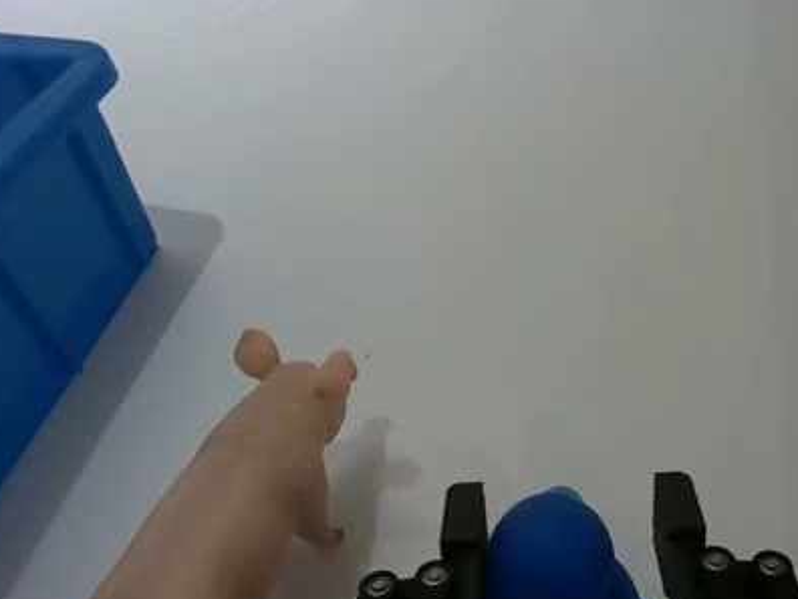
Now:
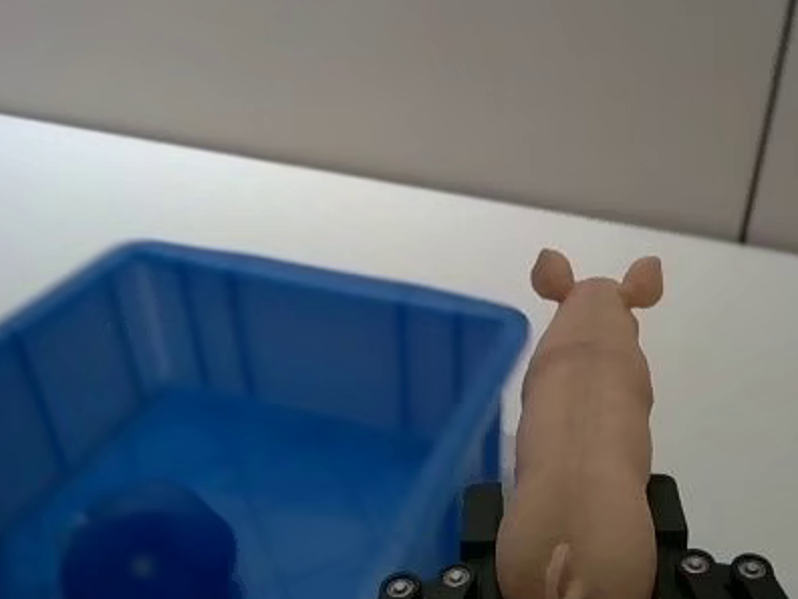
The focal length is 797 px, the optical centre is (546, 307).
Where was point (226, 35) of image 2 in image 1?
out of view
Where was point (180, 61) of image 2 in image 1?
out of view
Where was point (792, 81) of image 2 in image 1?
out of view
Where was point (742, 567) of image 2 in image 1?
on the gripper
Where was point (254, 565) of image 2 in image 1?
out of view
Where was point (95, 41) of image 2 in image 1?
out of view
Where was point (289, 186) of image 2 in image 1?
out of view
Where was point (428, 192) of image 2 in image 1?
out of view
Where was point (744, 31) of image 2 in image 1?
out of view
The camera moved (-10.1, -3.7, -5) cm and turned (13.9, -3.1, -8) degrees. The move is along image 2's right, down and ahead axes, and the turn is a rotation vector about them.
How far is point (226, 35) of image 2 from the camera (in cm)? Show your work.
In image 1: out of view, so can't triangulate
Estimated depth ≈ 55.0 cm
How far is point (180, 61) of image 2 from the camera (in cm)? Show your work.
In image 1: out of view, so can't triangulate
Estimated depth ≈ 57.0 cm
